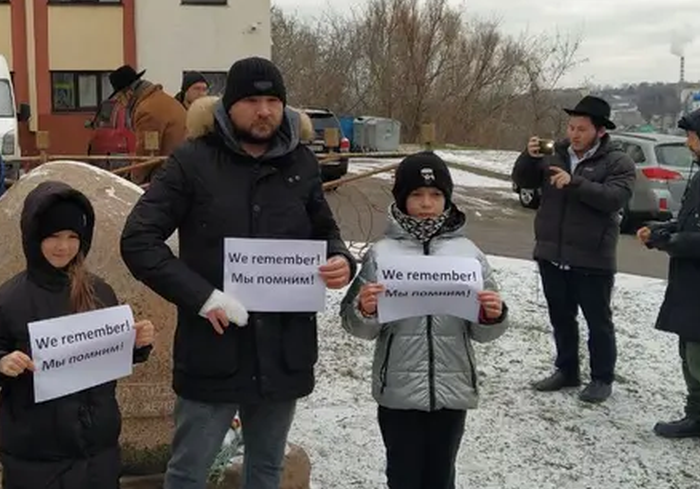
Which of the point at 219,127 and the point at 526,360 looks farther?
the point at 526,360

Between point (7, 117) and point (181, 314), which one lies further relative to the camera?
point (7, 117)

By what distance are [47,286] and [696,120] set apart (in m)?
3.65

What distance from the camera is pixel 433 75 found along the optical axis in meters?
40.8

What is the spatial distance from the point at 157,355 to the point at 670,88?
43.2 m

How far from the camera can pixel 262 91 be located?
312 centimetres

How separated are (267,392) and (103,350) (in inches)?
22.6

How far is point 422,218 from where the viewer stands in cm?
344

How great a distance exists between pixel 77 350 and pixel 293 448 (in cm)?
173

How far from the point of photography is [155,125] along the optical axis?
23.6ft

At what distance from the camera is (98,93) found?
80.0 feet

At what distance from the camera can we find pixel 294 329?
3.24 m

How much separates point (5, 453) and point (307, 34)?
44515 mm

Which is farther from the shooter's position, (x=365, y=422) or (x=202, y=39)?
(x=202, y=39)

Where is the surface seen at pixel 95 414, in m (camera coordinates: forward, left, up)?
(2.93, 0.81, -0.54)

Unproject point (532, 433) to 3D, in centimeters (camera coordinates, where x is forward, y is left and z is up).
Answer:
(530, -102, -106)

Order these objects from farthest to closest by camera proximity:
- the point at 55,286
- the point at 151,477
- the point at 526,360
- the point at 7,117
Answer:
the point at 7,117, the point at 526,360, the point at 151,477, the point at 55,286

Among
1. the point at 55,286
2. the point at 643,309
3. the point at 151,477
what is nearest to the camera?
the point at 55,286

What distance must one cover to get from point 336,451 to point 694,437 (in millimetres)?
2014

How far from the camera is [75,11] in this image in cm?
2385

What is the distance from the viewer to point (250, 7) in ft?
80.2

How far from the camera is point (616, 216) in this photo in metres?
5.86

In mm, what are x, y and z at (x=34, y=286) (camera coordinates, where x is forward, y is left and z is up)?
(2910, 994, -132)
